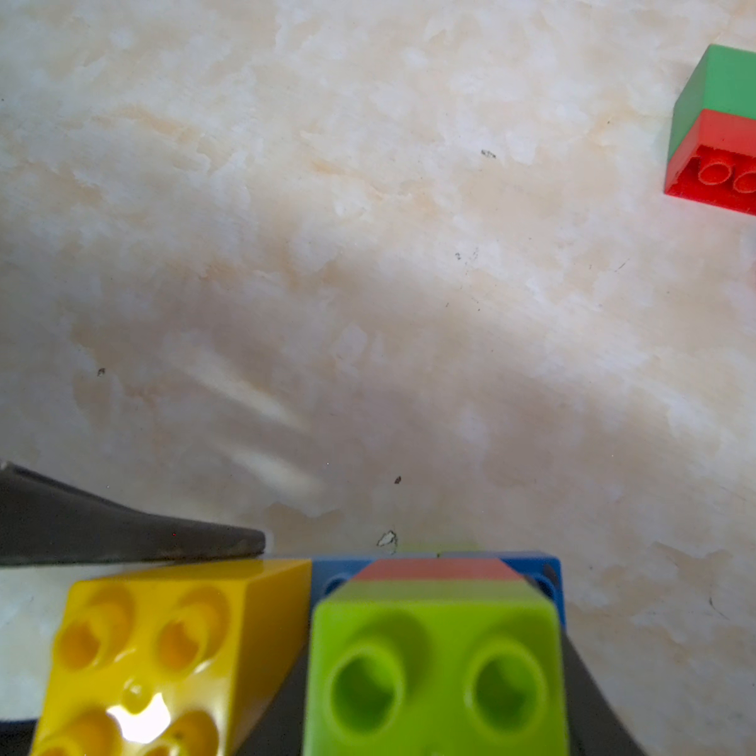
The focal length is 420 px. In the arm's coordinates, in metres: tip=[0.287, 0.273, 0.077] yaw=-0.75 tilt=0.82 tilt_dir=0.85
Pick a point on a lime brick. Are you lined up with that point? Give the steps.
Lime brick: at (437, 673)
Going straight down, the gripper lands at: (444, 576)
Gap right in the image ≈ 0.001 m
Gap up in the image ≈ -0.001 m
Image right, in the arm's axes = (cos(yaw), sin(yaw)) = (cos(-0.75), sin(-0.75)) = (0.732, -0.682)
Image up, in the arm's axes = (-sin(yaw), cos(yaw)) = (0.682, 0.732)
Move = gap right × image right + gap up × image up = 0.001 × (0.732, -0.682) + (-0.001) × (0.682, 0.732) = (0.000, -0.001) m
Goal = tip + move = (0.287, 0.273) + (0.000, -0.001) = (0.287, 0.272) m
Distance to move = √(0.000² + (-0.001)²) = 0.001 m
Lined up (within 0.02 m)? 0.001 < 0.02, so yes
